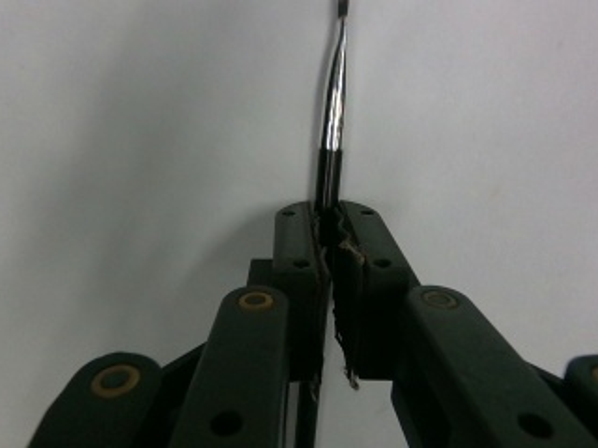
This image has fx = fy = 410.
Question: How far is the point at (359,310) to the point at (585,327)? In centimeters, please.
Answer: That's roughly 8.0 cm.

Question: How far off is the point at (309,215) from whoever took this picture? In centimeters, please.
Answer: Close to 9.8 cm.

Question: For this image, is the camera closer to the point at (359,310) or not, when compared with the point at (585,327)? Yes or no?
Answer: Yes.

